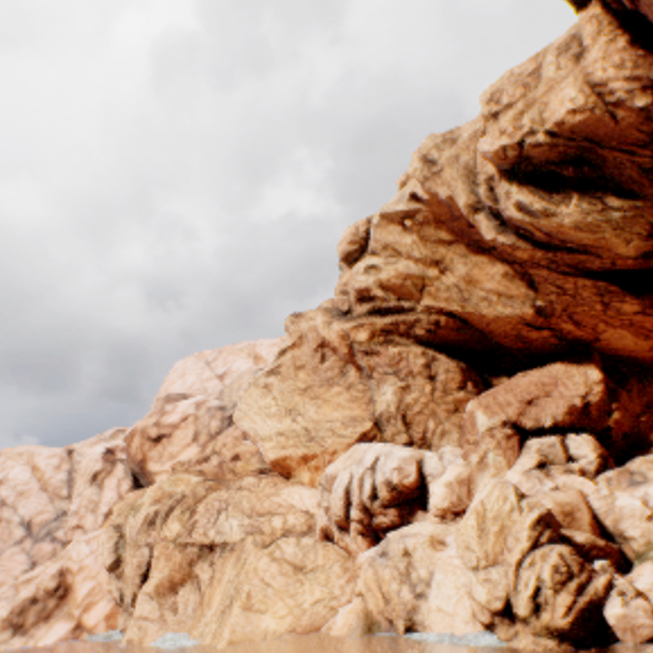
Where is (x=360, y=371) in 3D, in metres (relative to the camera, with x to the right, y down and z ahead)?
(2.76, 4.38, 63.53)

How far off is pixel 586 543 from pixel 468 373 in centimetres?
2089

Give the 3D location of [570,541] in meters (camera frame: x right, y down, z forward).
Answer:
(12.79, 11.57, 38.12)

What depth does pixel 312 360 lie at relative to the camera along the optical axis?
223ft

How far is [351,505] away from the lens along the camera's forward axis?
54877 mm

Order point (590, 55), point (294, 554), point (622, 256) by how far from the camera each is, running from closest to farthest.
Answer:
point (590, 55) → point (622, 256) → point (294, 554)

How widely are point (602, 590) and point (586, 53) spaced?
25.6m

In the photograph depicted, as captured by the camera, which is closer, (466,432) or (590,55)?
(590,55)

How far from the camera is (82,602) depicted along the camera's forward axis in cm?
7220

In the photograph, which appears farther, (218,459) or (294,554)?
(218,459)

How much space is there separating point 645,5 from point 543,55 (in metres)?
11.0

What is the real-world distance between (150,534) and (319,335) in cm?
2442

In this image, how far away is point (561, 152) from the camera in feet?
129

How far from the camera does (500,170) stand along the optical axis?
4380 centimetres

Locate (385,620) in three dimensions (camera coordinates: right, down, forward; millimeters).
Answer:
(3842, 19543, 45771)

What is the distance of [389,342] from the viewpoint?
5944 cm

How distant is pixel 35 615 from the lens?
236ft

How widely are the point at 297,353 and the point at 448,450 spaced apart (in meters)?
21.4

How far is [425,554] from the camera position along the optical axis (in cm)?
4519

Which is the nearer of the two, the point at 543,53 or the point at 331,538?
the point at 543,53

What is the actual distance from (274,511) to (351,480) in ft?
36.4

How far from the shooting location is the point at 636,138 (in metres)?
36.9

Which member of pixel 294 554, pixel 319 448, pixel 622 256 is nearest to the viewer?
pixel 622 256
